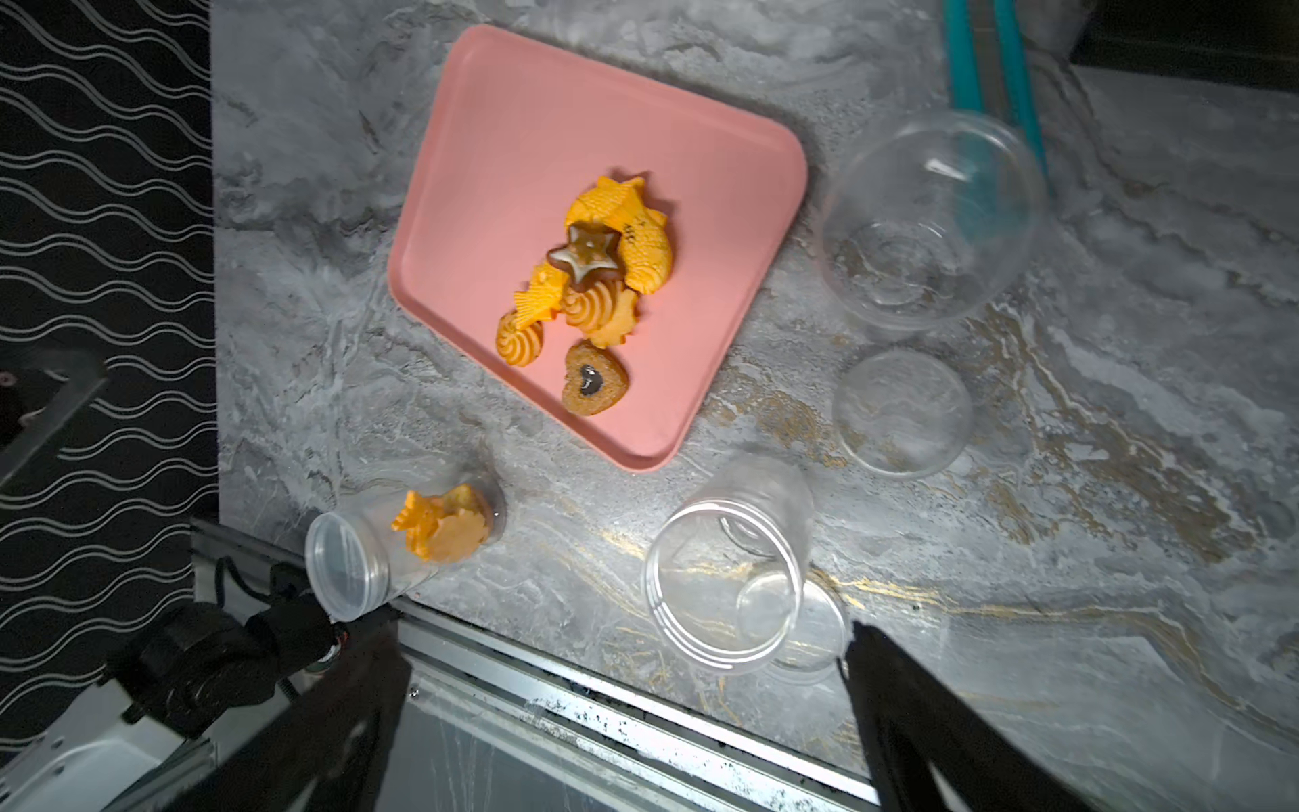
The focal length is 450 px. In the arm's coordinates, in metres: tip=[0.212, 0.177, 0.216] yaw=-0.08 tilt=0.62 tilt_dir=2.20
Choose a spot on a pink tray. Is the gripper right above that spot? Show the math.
Pink tray: at (543, 120)
Spot straight below the gripper: (771, 483)
Offset right in the image ≈ -0.166 m
Offset up in the image ≈ 0.242 m
Image right, in the arm's axes = (cos(yaw), sin(yaw)) = (cos(-0.08), sin(-0.08)) = (0.997, -0.080)
Image up, in the arm's axes = (-sin(yaw), cos(yaw)) = (0.080, 0.997)
Move = offset right × image right + offset up × image up = -0.166 × (0.997, -0.080) + 0.242 × (0.080, 0.997) = (-0.146, 0.255) m
New position = tip + move = (0.212, 0.177) + (-0.146, 0.255) = (0.066, 0.432) m
Length of the move = √((-0.146)² + 0.255²) = 0.294 m
Lined up (within 0.02 m)? 0.294 ≥ 0.02, so no
